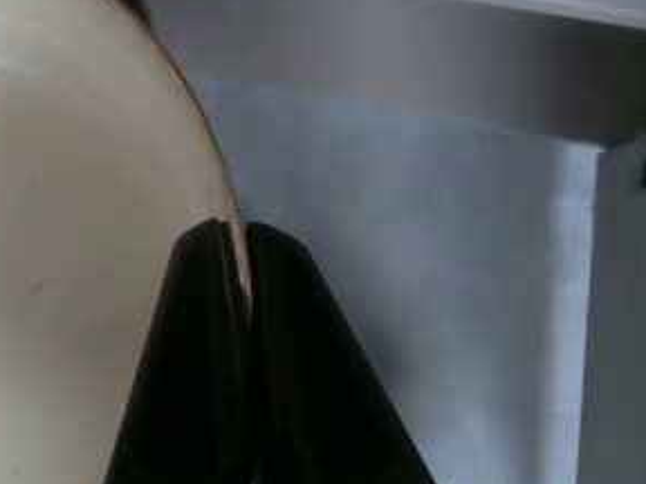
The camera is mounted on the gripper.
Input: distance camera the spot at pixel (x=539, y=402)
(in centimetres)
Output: It's roughly 79 centimetres from the lens.
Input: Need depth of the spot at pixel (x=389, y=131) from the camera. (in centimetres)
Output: Approximately 77 centimetres.
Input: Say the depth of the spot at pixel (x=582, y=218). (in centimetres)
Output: Maybe 76 centimetres.
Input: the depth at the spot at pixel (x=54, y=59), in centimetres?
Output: The depth is 15 centimetres.
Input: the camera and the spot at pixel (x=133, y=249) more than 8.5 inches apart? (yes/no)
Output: no
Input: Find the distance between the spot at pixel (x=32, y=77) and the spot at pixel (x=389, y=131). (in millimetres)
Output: 636 millimetres
